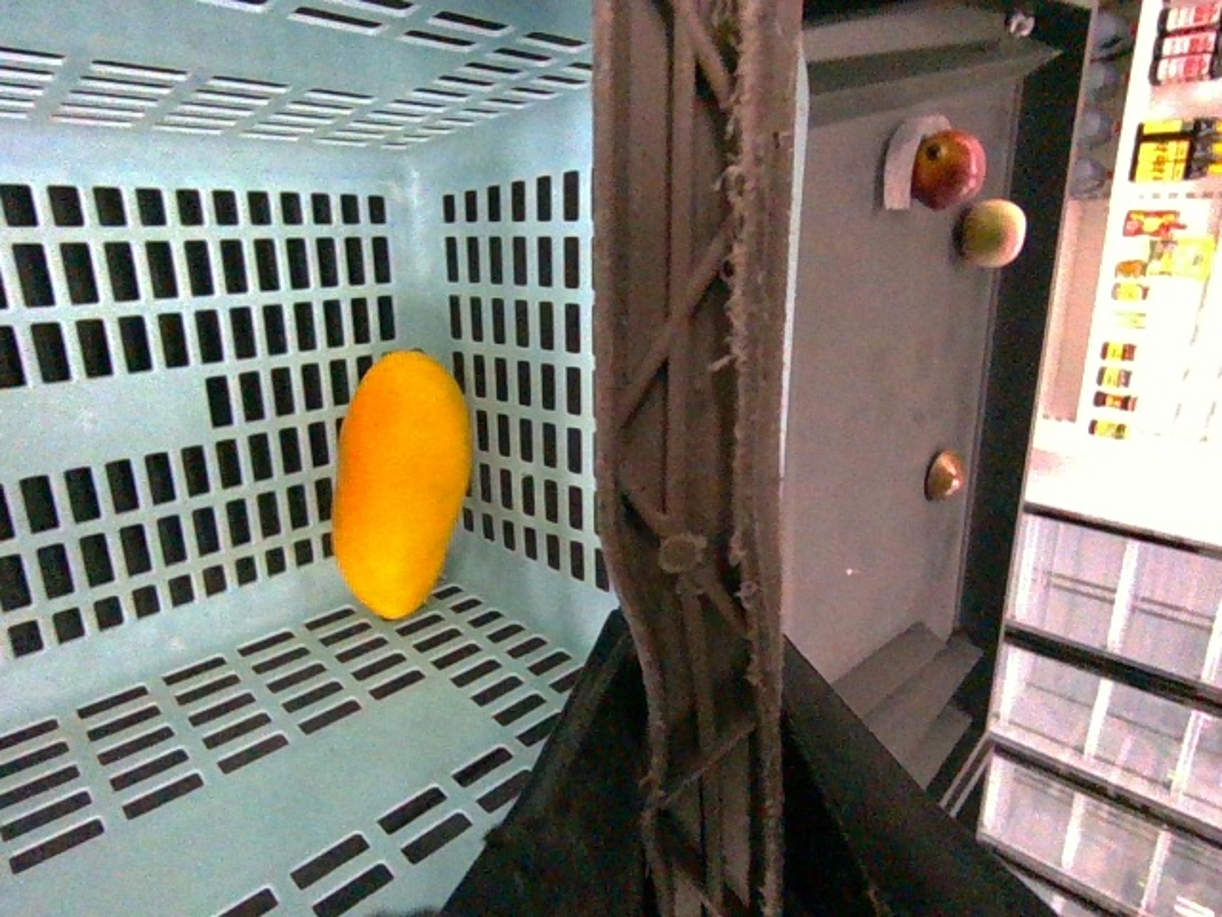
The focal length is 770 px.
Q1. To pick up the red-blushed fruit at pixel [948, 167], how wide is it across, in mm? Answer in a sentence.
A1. The real-world width of the red-blushed fruit at pixel [948, 167] is close to 80mm.

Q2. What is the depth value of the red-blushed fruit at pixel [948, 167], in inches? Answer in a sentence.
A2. The distance between the lens and the red-blushed fruit at pixel [948, 167] is 30.6in.

